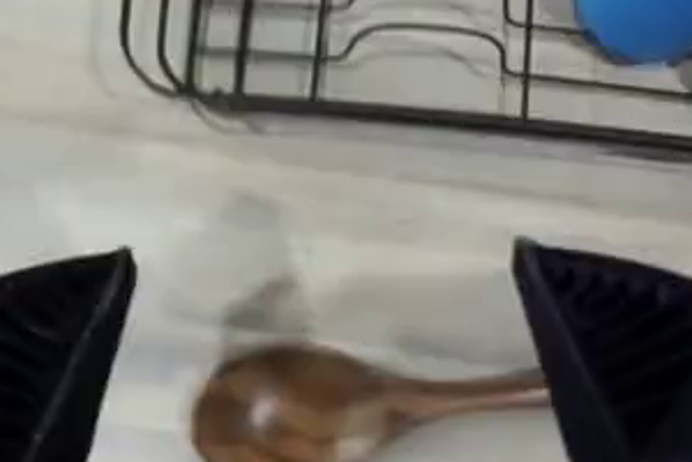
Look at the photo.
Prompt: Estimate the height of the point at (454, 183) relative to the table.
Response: 0.0 centimeters

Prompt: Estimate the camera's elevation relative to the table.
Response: 43.9 centimeters

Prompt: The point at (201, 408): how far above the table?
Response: 2.2 centimeters

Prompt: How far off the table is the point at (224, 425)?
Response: 1.8 centimeters

